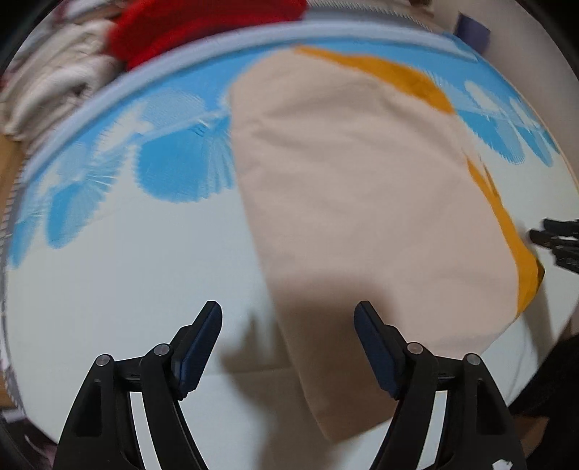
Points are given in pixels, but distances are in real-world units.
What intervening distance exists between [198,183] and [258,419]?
240mm

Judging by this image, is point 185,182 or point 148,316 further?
point 185,182

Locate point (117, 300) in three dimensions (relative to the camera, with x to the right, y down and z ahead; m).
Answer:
(-0.185, 0.059, 0.183)

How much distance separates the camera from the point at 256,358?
0.538ft

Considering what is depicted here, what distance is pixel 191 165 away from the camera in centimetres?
23.4

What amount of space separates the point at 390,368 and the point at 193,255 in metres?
0.184

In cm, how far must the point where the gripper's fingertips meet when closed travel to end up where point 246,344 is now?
6.9

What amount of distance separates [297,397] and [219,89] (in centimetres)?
42.7

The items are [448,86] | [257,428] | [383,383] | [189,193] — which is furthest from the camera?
[448,86]

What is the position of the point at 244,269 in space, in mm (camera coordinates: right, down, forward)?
(-38, 21, 189)

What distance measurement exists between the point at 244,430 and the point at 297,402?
5.6cm

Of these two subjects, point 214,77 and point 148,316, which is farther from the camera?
point 214,77

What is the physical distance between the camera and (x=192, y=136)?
0.253 metres

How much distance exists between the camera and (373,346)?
3.41 inches

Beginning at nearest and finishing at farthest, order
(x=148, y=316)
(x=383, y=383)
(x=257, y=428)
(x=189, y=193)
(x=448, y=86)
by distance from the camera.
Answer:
(x=383, y=383), (x=257, y=428), (x=148, y=316), (x=189, y=193), (x=448, y=86)

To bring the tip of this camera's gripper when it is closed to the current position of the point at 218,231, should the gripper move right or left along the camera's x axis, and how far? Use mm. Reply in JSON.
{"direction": "left", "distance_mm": 66}

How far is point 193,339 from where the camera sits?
0.077m

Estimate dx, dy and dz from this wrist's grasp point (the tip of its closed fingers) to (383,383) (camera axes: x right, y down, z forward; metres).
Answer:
(0.038, 0.020, -0.061)

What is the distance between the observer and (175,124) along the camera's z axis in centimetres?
26.7

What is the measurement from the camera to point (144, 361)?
0.194 feet

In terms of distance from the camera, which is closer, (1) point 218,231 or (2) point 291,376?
(2) point 291,376

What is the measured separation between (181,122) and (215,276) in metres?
0.244

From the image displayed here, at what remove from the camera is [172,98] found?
0.298 m

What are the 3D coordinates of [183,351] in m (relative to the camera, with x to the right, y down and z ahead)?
(-0.039, 0.039, 0.069)

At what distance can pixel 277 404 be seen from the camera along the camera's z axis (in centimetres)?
14.9

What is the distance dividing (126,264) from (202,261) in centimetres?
9.8

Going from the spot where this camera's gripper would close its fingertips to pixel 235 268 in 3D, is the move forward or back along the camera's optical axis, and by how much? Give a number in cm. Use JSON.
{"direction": "forward", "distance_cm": 6.0}
